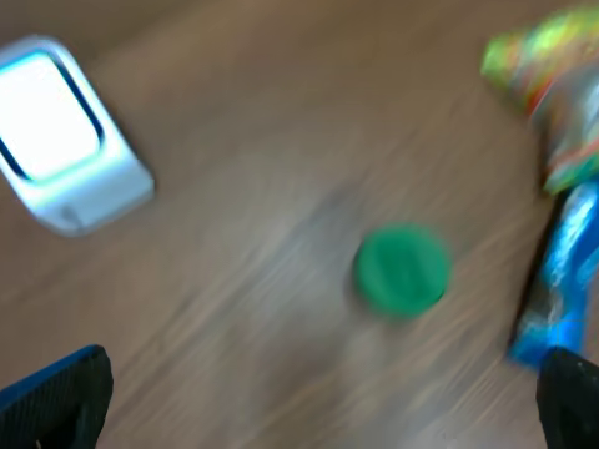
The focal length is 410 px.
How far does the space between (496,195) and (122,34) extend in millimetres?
401

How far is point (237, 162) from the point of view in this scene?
15.23 inches

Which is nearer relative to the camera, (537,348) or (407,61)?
(537,348)

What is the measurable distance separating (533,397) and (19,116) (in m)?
0.471

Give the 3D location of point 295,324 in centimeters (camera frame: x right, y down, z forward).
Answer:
(-0.3, 8.7, 35.2)

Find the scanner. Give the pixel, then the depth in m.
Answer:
(43,125), 0.317 m

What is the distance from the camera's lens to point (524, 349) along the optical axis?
32.5cm

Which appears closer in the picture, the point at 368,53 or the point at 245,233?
the point at 245,233

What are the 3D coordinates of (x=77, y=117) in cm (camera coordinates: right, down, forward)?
(-17.1, -8.2, 32.0)

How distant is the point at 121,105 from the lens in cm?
40.3

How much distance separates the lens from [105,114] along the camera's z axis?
0.324 m

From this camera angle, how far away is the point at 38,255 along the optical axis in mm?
371

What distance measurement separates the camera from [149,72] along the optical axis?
411 mm

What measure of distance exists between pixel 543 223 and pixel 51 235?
0.452 m

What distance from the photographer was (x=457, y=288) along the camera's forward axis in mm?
355

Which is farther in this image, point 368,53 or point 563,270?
point 368,53

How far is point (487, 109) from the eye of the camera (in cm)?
39.4

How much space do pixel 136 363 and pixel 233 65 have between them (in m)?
0.293
